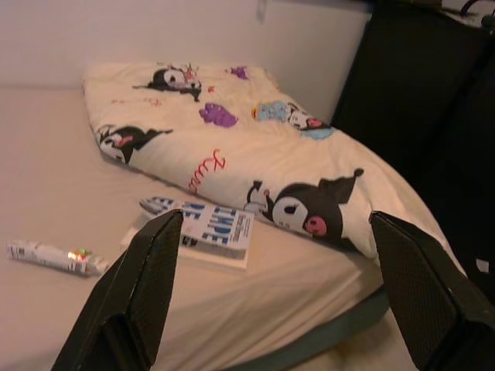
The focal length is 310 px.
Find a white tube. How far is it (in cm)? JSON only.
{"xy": [80, 262], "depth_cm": 43.6}
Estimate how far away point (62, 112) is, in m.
0.831
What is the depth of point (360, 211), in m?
0.534
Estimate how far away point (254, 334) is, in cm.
52.7
